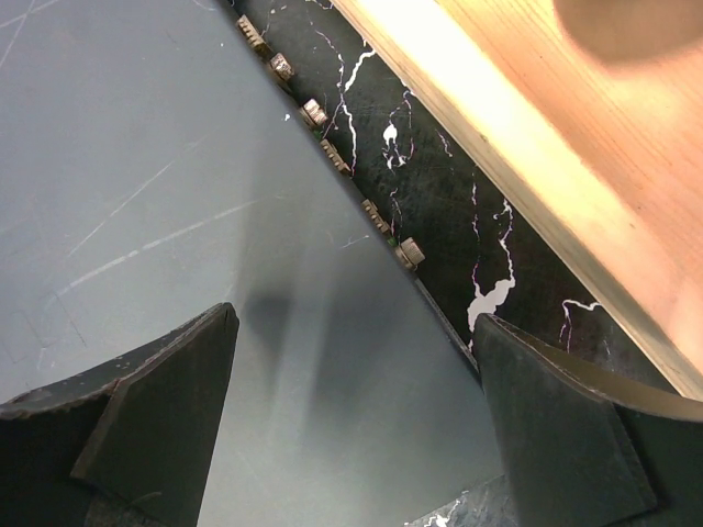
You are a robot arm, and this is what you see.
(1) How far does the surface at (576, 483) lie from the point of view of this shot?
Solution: Around 0.080 m.
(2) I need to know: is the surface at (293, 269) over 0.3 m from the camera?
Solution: no
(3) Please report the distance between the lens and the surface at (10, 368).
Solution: I'd estimate 0.188 m.
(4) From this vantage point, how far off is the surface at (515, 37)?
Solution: Somewhere near 0.168 m.
